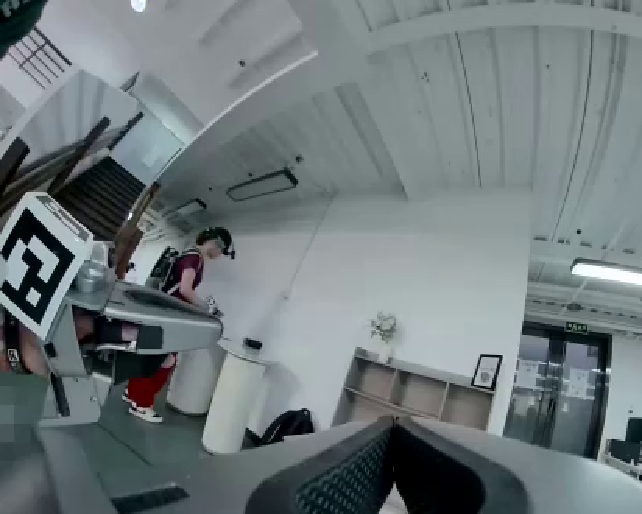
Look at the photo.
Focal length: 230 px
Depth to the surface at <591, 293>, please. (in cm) 155.3 cm
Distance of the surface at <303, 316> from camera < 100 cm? Nope
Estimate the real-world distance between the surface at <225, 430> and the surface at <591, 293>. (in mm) 3961 mm
